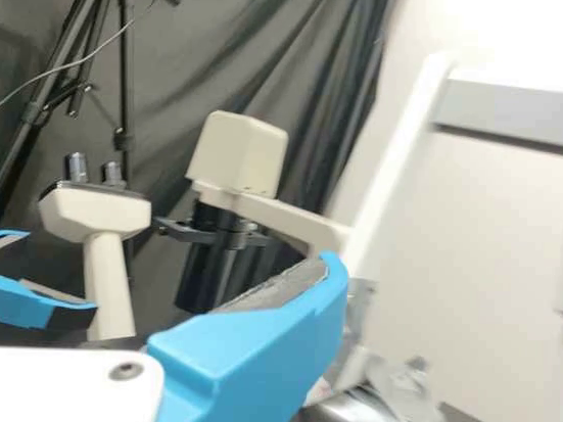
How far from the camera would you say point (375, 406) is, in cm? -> 31.8 cm
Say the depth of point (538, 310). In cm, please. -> 106.5 cm
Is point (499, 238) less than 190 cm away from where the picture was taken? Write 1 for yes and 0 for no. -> 1
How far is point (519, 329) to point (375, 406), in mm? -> 916 mm
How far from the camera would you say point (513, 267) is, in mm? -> 1108 mm
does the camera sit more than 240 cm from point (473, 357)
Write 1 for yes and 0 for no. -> 0
